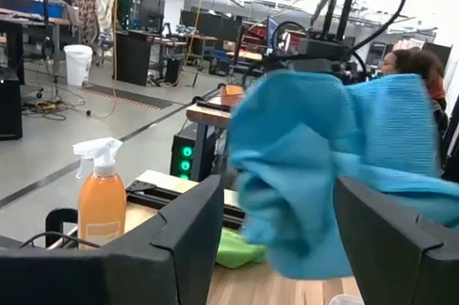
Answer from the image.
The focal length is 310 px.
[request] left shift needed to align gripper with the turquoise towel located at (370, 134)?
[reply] no
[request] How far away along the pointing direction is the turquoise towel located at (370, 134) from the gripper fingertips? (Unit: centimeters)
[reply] Around 9.3 centimetres to go.
